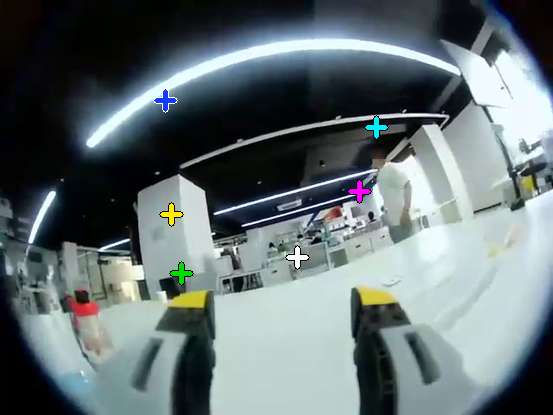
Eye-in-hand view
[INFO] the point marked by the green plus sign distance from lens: 2.40m
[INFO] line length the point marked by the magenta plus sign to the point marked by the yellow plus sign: 4.77m
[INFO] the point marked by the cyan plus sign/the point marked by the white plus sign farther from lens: the point marked by the cyan plus sign
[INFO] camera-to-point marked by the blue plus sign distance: 1.67m
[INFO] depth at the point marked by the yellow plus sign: 2.65m
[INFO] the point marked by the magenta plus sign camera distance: 4.99m
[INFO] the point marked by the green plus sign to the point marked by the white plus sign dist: 1.81m
